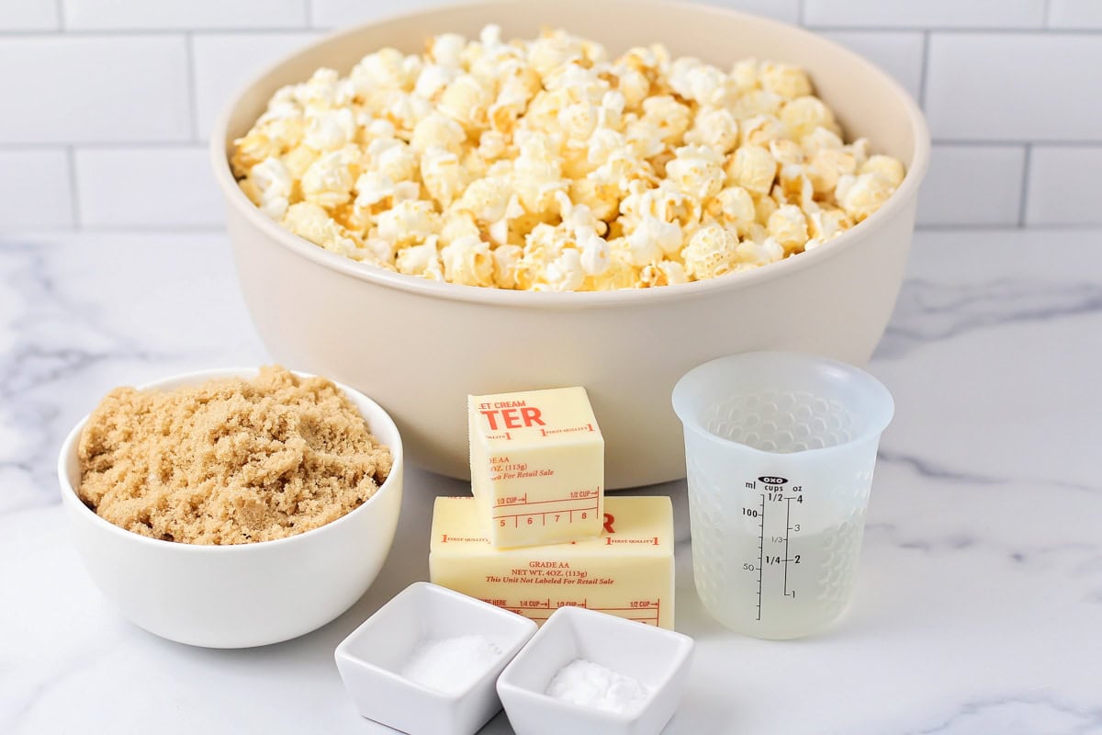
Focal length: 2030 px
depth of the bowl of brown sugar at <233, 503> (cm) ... 66.9
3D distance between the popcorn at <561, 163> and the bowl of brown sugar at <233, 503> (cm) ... 19.3
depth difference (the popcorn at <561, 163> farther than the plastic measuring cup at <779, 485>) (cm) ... 10.1
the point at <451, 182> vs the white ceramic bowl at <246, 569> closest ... white ceramic bowl at <246, 569>
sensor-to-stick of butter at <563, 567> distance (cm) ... 68.6
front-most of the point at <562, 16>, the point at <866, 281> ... point at <866, 281>
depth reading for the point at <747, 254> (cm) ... 74.2
